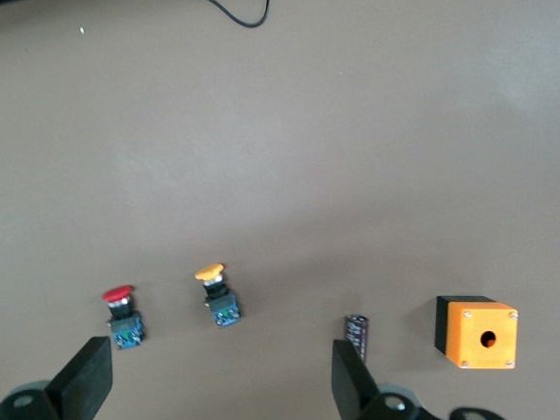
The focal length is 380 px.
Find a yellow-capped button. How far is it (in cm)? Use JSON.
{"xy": [212, 271], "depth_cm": 49.9}
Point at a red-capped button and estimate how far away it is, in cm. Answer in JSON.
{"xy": [116, 293], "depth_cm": 50.5}
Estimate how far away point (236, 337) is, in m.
0.533
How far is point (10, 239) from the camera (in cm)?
51.8
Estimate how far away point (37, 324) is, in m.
0.526
